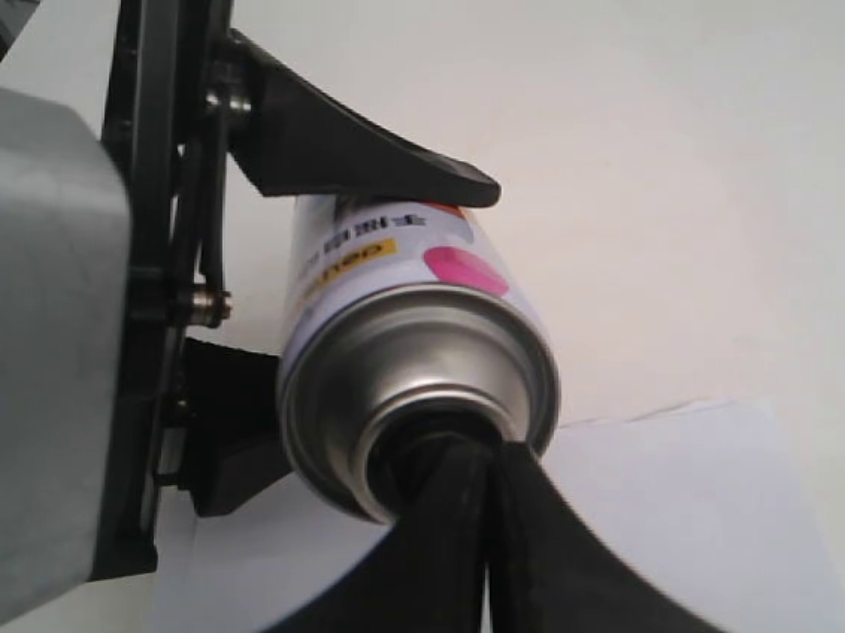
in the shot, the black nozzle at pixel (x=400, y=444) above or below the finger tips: Above.
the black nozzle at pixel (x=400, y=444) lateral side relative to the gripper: Left.
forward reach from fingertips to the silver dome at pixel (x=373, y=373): 24 millimeters.
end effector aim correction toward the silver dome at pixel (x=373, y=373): Left 20 millimeters, then up 18 millimeters.
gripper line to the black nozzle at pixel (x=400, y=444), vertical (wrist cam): Up 8 millimeters.
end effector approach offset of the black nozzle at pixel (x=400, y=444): 15 millimeters.
